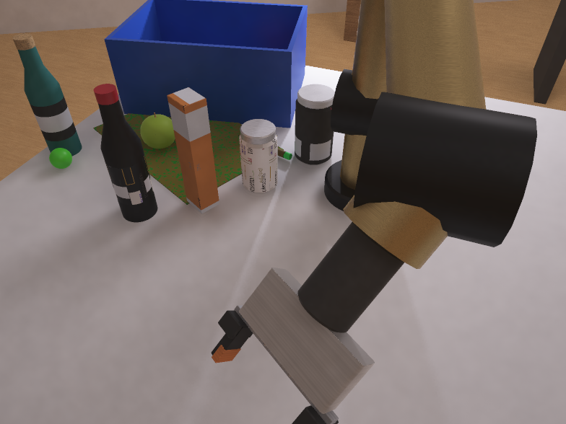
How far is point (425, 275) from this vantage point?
68.5 cm

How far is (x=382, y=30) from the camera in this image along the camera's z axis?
1.955 feet

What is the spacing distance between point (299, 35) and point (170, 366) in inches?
27.98

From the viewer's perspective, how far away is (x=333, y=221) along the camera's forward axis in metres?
0.770

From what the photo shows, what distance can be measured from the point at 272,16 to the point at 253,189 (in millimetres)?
499

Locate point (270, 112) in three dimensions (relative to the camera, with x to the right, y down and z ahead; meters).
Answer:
(-0.027, -0.211, 0.966)

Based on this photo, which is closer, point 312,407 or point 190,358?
point 312,407

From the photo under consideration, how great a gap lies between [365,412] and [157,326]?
29.3cm

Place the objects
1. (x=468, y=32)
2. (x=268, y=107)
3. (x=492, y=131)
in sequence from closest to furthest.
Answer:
(x=492, y=131) < (x=468, y=32) < (x=268, y=107)

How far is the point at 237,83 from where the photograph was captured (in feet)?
3.052

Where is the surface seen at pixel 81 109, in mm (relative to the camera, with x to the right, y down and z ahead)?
(-1156, -592, 2609)

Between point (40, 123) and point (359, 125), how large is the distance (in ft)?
1.959

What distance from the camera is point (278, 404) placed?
540 mm

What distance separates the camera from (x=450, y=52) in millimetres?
343

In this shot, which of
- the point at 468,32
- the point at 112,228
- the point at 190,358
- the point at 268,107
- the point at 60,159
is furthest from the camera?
the point at 268,107

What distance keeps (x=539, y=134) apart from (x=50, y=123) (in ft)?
3.241

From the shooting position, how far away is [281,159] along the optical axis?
2.956 ft

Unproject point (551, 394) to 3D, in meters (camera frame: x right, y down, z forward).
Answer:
(0.325, 0.222, 0.549)

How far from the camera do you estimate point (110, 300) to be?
0.650 meters

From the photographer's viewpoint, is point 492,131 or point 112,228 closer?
point 492,131

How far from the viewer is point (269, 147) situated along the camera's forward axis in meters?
0.757

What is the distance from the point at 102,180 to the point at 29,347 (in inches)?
13.74
